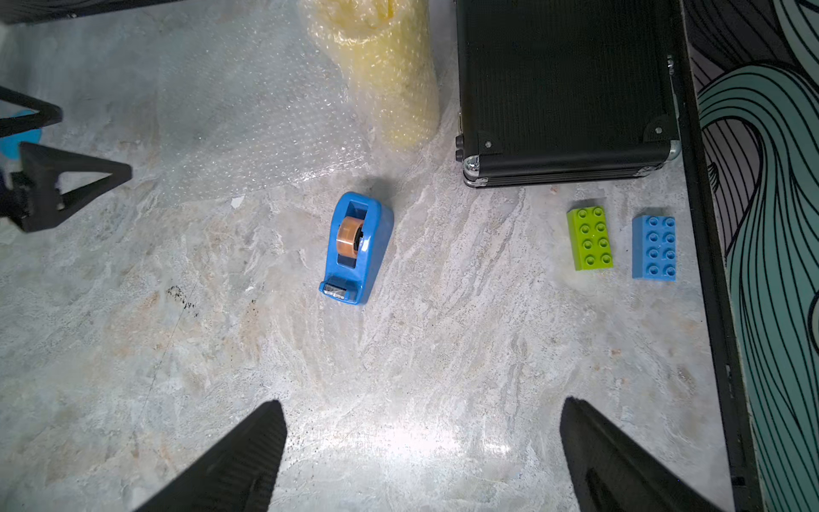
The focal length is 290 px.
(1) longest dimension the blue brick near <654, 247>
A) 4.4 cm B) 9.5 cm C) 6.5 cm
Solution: C
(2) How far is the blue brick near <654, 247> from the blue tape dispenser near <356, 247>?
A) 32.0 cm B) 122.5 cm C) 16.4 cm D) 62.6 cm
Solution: A
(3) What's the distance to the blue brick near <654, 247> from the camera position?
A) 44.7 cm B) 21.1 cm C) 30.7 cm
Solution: C
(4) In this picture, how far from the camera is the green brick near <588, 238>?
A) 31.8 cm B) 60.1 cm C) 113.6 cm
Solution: A
